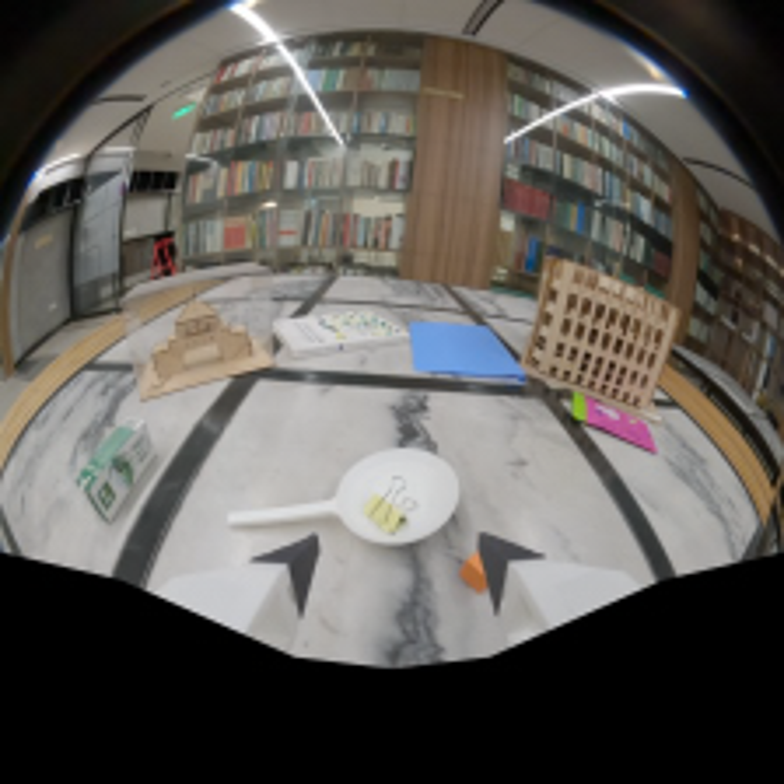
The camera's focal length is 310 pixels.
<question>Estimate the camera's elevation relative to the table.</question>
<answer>approx. 0.250 m</answer>
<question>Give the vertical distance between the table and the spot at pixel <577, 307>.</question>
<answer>approx. 0.175 m</answer>
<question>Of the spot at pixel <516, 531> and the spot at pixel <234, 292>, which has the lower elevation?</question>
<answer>the spot at pixel <516, 531></answer>
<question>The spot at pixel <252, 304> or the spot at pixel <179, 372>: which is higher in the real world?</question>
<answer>the spot at pixel <252, 304></answer>
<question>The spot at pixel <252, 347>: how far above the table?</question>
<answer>approx. 0.027 m</answer>
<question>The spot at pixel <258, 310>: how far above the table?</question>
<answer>approx. 0.100 m</answer>
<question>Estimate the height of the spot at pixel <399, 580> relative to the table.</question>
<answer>approx. 0.000 m</answer>
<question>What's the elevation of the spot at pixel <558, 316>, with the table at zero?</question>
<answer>approx. 0.144 m</answer>
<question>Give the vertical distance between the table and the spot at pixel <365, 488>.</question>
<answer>approx. 0.019 m</answer>
